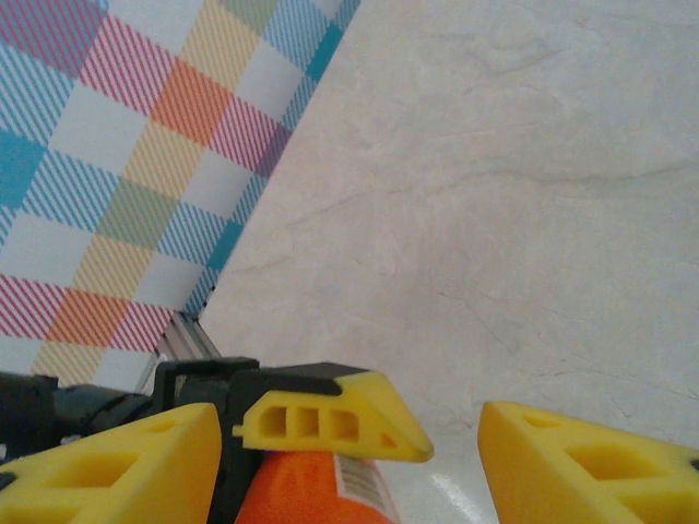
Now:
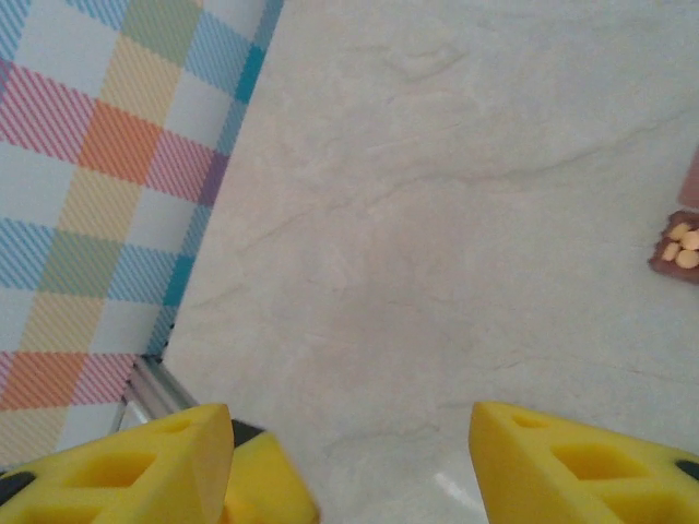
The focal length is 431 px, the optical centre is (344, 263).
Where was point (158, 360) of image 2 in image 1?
[195, 319]
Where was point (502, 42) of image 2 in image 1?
[600, 42]
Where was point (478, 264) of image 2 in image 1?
[539, 267]
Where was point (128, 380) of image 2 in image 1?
[163, 333]
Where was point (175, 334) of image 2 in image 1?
[214, 296]
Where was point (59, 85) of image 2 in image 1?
[145, 38]
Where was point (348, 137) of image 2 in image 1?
[419, 123]
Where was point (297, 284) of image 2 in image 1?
[345, 263]
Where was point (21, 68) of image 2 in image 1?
[113, 17]
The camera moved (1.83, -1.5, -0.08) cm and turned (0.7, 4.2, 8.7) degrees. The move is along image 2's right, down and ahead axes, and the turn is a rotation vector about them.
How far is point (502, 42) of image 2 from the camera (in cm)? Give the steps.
Match in image 1: (600, 42)
Lens distortion: small
Without the rotation = (600, 42) rotated by (-0.7, -4.2, -8.7) degrees = (524, 24)
Parallax in x = 524 - 502 = 22 px
Pixels from centre = 524 - 344 = 180 px
Depth = (focal length * move right - pixels from centre * move ahead) / parallax = (431 * 1.83 - 180 * (-0.08)) / 22 = (788.73 - (-14.4)) / 22 = 803.13 / 22 = 36.5 cm
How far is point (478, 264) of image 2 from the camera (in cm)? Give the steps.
Match in image 1: (539, 267)
Lens distortion: small
Without the rotation = (539, 267) rotated by (-0.7, -4.2, -8.7) degrees = (501, 246)
Parallax in x = 501 - 478 = 23 px
Pixels from centre = 501 - 344 = 157 px
Depth = (focal length * move right - pixels from centre * move ahead) / parallax = (431 * 1.83 - 157 * (-0.08)) / 23 = (788.73 - (-12.56)) / 23 = 801.29 / 23 = 34.8 cm
